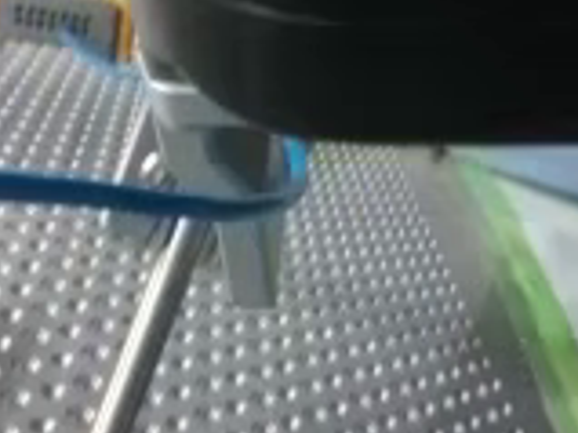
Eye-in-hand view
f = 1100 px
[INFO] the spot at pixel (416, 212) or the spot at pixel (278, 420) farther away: the spot at pixel (416, 212)
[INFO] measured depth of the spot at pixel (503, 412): 45.3 cm
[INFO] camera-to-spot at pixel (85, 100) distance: 63.0 cm
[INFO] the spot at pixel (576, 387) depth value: 50.6 cm
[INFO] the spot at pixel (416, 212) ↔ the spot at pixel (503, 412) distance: 23.3 cm
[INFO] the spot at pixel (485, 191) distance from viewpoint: 78.2 cm
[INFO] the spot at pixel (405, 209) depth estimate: 66.7 cm
